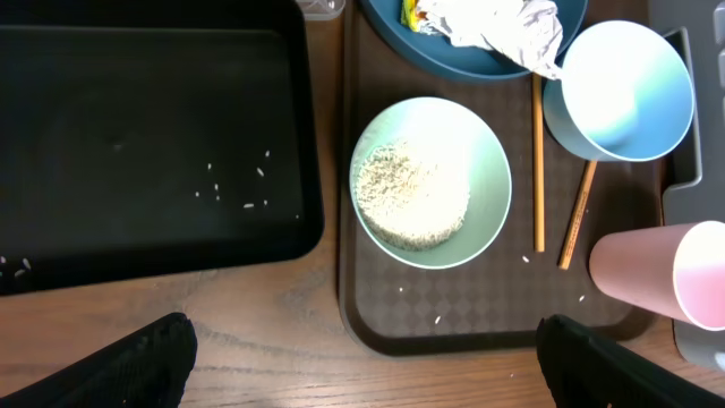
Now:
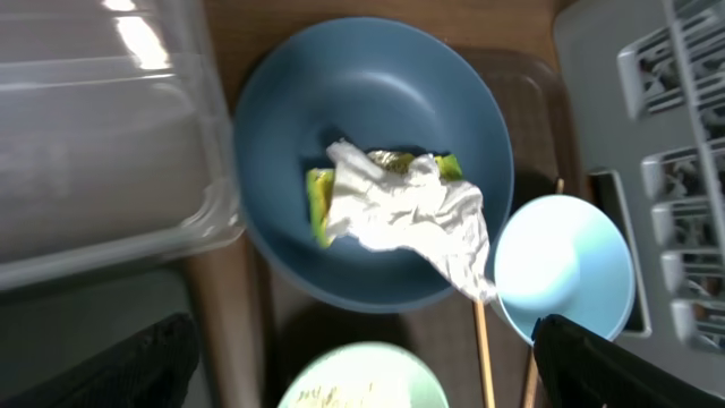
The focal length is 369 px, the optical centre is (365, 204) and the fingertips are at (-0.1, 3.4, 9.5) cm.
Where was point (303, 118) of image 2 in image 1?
out of view
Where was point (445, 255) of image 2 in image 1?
[520, 45]
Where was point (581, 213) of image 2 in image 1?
[648, 50]
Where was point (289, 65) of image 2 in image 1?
out of view
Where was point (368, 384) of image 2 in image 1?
[434, 162]
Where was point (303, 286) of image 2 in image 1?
[391, 37]
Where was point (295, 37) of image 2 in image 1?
out of view
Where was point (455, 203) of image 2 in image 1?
[531, 12]
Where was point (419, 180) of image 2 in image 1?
out of view
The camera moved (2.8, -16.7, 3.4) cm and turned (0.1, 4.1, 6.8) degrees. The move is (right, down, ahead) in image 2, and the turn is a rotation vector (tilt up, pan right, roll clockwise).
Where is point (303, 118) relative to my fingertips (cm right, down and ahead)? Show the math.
In image 1: out of view, so can't triangulate
Depth by eye ~ 27.7 cm
Right of the camera = (x - centre x) * depth / focal length = (303 - 365) * 27.7 / 369 = -4.7 cm
Down from the camera = (y - centre y) * depth / focal length = (118 - 204) * 27.7 / 369 = -6.5 cm
From the fingertips = (right, down, depth) - fingertips = (-4.7, -6.5, 27.7) - (-0.1, 3.4, 9.5) = (-4.6, -9.9, 18.2) cm
Between the fingers? no
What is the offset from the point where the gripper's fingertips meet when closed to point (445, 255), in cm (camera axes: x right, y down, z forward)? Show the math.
In image 1: (520, 45)
Lens distortion: small
Without the rotation = (520, 45) rotated by (-0.1, -4.1, -6.8) degrees = (471, 34)
Parallax in y = 34 - 255 = -221 px
Pixels from centre = 34 - 204 = -170 px
Depth = (focal length * move down - pixels from centre * move ahead) / parallax = (369 * (-16.7) - (-170) * 3.4) / (-221) = (-6162.3 - (-578)) / (-221) = -5584.3 / (-221) = 25.3 cm
Right of the camera = (x - centre x) * depth / focal length = (445 - 365) * 25.3 / 369 = 5.5 cm
Down from the camera = (y - centre y) * depth / focal length = (255 - 204) * 25.3 / 369 = 3.5 cm
From the fingertips = (right, down, depth) - fingertips = (5.5, 3.5, 25.3) - (-0.1, 3.4, 9.5) = (5.6, 0.1, 15.8) cm
Between the fingers? no
